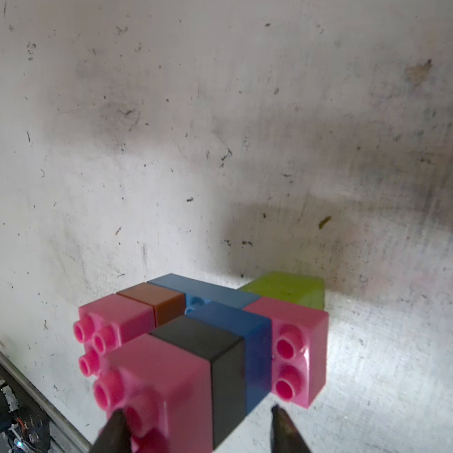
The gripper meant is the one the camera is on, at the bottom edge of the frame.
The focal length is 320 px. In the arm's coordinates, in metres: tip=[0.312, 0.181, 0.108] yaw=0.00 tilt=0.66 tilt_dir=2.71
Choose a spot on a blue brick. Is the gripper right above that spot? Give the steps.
Blue brick: pixel (237, 321)
Where the gripper would land: (204, 429)
Gap right in the picture ≈ -0.009 m, ignoring height (the point only appears right of the landing spot because of the viewpoint)
Gap up in the picture ≈ 0.017 m
Picture right, in the arm's axes = (cos(yaw), sin(yaw)) = (cos(0.00), sin(0.00)) = (1.000, 0.000)
Picture up, in the arm's axes = (-sin(yaw), cos(yaw)) = (0.000, 1.000)
Move = gap right × picture right + gap up × picture up = -0.009 × (1.000, 0.000) + 0.017 × (0.000, 1.000) = (-0.009, 0.017) m
New position = tip + move = (0.312, 0.181) + (-0.009, 0.017) = (0.303, 0.198) m
Length of the move = √((-0.009)² + 0.017²) = 0.019 m
Lined up (within 0.02 m)? 0.019 < 0.02, so yes
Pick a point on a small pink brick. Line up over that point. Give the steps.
Small pink brick: pixel (114, 319)
Where the gripper would land: (204, 429)
Gap right in the picture ≈ -0.058 m
Gap up in the picture ≈ 0.012 m
Picture right, in the arm's axes = (cos(yaw), sin(yaw)) = (cos(0.00), sin(0.00)) = (1.000, 0.000)
Picture up, in the arm's axes = (-sin(yaw), cos(yaw)) = (0.000, 1.000)
Move = gap right × picture right + gap up × picture up = -0.058 × (1.000, 0.000) + 0.012 × (0.000, 1.000) = (-0.058, 0.012) m
New position = tip + move = (0.312, 0.181) + (-0.058, 0.012) = (0.254, 0.193) m
Length of the move = √((-0.058)² + 0.012²) = 0.059 m
Lined up before moving (within 0.02 m)? 0.059 ≥ 0.02, so no
